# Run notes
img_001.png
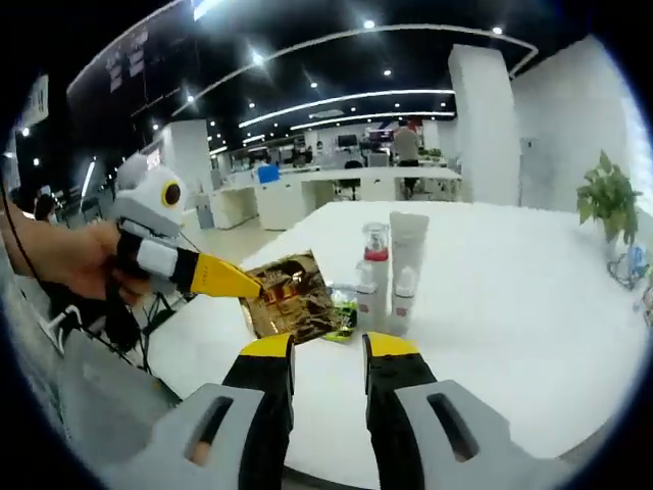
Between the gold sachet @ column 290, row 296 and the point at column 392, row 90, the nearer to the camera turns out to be the gold sachet @ column 290, row 296.
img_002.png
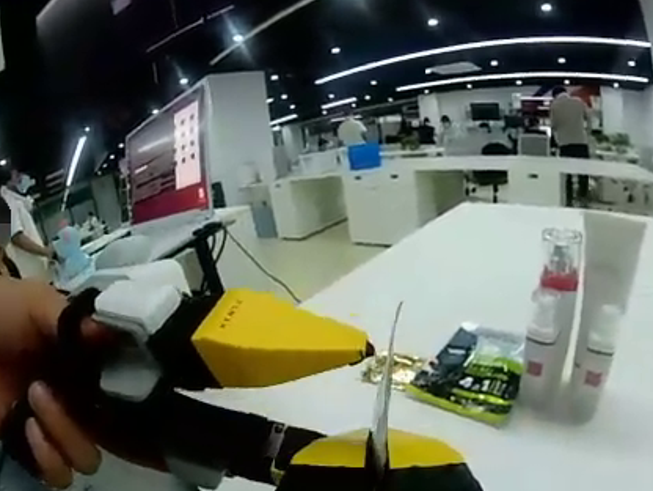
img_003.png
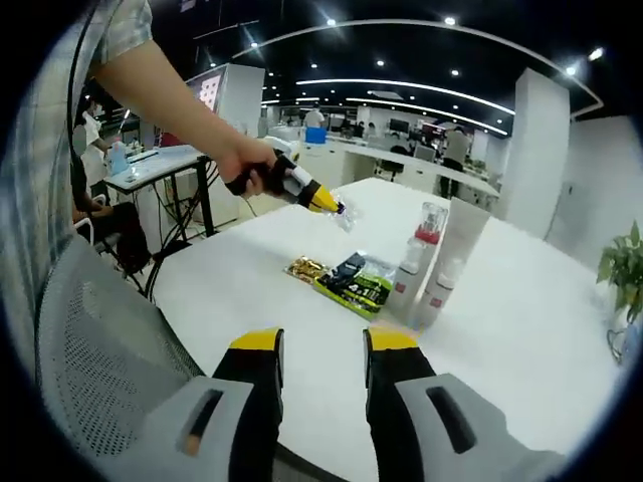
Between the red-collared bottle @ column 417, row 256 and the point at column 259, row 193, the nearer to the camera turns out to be the red-collared bottle @ column 417, row 256.
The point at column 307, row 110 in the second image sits two hundred nineteen inches from the camera.
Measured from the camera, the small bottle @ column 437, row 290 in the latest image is ten inches away.
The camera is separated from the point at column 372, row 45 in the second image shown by one hundred eighty-one inches.
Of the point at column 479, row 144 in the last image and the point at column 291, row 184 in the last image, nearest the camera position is the point at column 291, row 184 in the last image.
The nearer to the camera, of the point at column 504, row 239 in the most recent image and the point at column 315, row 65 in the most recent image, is the point at column 504, row 239 in the most recent image.
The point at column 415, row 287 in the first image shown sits eleven inches from the camera.
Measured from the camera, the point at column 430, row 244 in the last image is eleven inches away.
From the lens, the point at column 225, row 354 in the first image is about twelve inches away.
